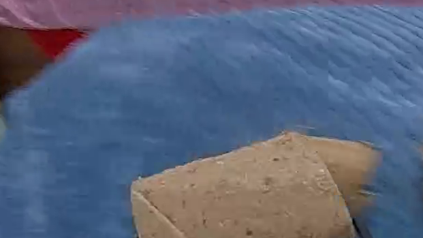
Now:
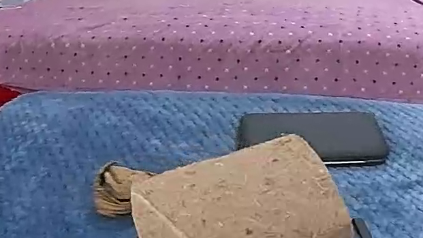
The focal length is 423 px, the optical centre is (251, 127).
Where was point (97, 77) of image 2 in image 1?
[187, 7]
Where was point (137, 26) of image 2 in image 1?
out of view
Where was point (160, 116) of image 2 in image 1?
[323, 42]
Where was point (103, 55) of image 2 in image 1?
out of view
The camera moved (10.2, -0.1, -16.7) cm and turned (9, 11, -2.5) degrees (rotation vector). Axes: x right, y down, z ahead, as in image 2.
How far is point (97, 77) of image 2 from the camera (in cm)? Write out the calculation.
In image 1: (187, 7)
Lens distortion: too large to triangulate
Depth by eye ~ 110.0 cm
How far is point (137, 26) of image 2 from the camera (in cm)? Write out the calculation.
In image 1: out of view, so can't triangulate
Depth by eye ~ 110.7 cm
